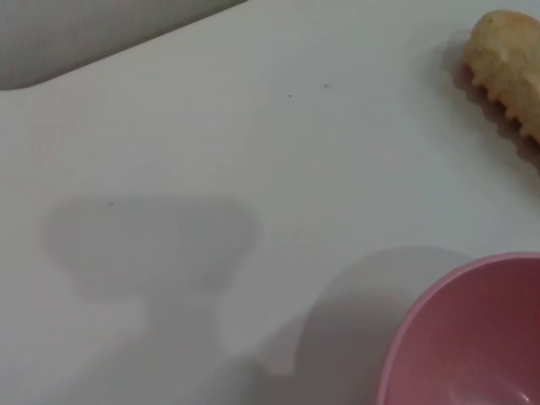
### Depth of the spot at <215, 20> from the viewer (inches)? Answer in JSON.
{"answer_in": 13.0}

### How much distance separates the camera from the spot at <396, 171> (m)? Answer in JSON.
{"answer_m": 0.295}

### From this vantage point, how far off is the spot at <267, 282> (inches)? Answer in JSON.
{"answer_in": 10.1}

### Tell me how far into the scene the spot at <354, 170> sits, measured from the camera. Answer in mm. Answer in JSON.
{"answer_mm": 292}

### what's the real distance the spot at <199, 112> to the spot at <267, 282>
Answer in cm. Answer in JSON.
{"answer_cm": 10.8}

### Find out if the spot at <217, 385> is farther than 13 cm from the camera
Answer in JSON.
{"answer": true}

